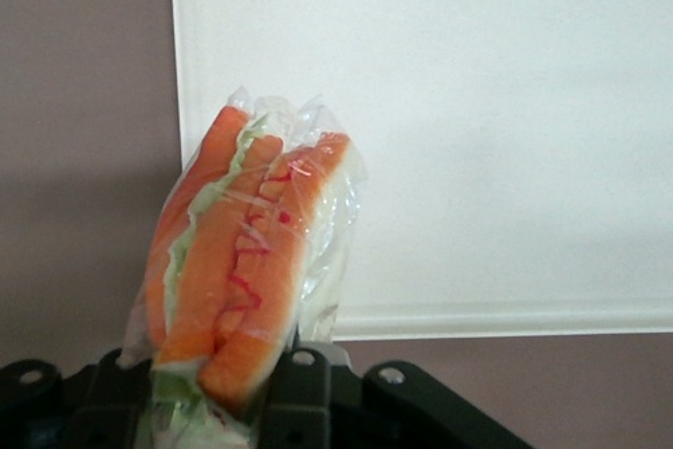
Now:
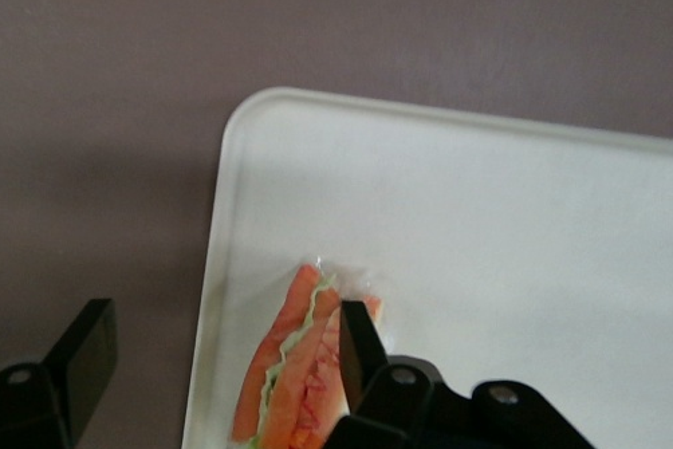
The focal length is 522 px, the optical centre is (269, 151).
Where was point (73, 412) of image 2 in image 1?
on the gripper
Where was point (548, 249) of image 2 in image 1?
[489, 21]
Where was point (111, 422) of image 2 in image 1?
[121, 274]
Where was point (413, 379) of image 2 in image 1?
on the gripper
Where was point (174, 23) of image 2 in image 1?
out of view
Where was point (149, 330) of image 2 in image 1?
[138, 179]
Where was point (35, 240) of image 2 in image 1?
[10, 117]
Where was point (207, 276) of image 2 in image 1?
[182, 113]
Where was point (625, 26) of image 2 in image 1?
out of view
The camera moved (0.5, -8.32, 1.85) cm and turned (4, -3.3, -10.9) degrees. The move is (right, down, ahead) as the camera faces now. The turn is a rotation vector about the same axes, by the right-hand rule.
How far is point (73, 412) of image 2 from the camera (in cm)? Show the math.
Match in image 1: it moves with the camera, so can't triangulate
Estimated depth ≈ 12.0 cm
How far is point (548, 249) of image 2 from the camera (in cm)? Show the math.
Match in image 1: (489, 21)
Lens distortion: small
With the camera's turn undone = (489, 21) rotated by (-4, 3.3, 10.9) degrees = (540, 103)
Shift in y = 103 − 249 = -146 px
Pixels from centre = 103 − 151 = -48 px
Depth = (focal length × move down − pixels from centre × move ahead) / shift = (522 × (-8.32) − (-48) × 1.85) / (-146) = (-4343.04 − (-88.8)) / (-146) = -4254.24 / (-146) = 29.1 cm
